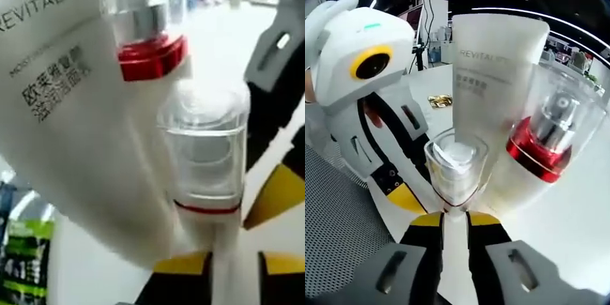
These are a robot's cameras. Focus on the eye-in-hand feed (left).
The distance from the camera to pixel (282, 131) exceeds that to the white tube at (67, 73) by 0.154 meters.
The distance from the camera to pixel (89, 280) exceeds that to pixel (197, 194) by 0.075 meters.
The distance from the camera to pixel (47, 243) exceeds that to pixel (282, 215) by 0.034 meters.
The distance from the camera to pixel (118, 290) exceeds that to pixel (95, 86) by 0.083 meters.
